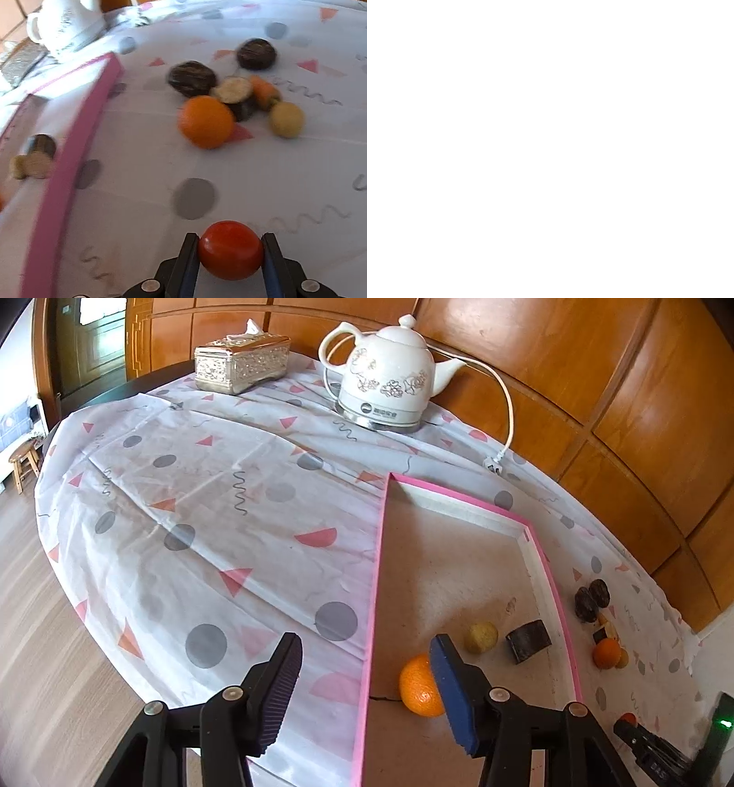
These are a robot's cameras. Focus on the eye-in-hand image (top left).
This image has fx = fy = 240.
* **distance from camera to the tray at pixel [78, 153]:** 20.7 cm
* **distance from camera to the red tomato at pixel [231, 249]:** 9.7 cm
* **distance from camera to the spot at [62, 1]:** 40.7 cm
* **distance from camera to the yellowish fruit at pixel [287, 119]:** 15.9 cm
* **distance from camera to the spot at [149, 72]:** 29.0 cm
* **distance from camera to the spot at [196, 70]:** 22.1 cm
